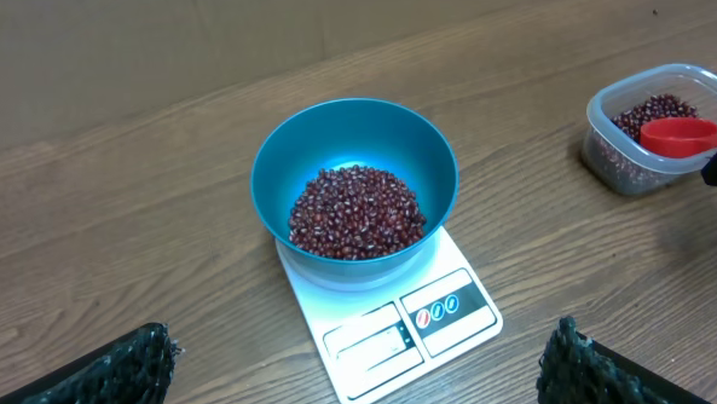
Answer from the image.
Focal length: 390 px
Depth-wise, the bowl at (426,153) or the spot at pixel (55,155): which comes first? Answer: the bowl at (426,153)
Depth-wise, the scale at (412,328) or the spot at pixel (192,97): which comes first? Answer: the scale at (412,328)
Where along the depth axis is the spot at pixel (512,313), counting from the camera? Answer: ~350mm
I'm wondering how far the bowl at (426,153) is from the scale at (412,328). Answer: ~154mm
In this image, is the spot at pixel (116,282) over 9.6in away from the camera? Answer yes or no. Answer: yes
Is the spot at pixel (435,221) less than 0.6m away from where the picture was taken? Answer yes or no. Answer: yes
